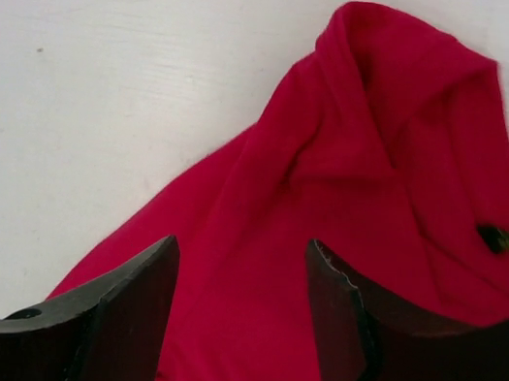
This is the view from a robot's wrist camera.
To reach the small black size label located at (x=499, y=240), does the red fabric located at (x=376, y=153) need to go left or right, judging by the image? Right
Ignoring horizontal offset, is the small black size label located at (x=499, y=240) down or up from the red fabric located at (x=376, y=153) in the frame? Down
